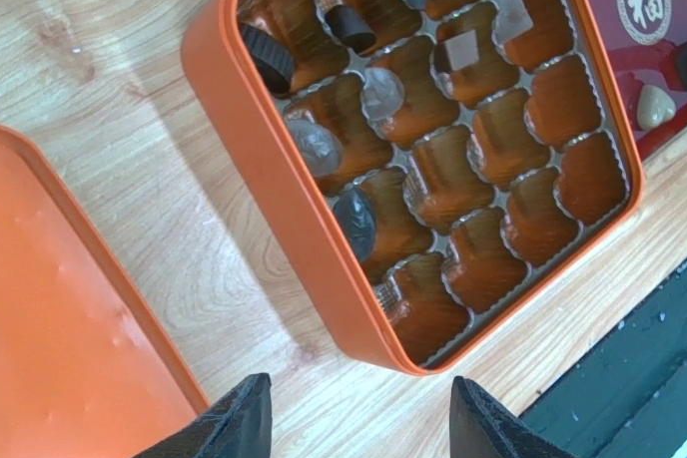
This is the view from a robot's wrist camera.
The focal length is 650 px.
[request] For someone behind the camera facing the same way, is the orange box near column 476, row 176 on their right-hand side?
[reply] yes
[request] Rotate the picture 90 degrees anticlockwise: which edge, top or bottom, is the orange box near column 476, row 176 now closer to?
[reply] top
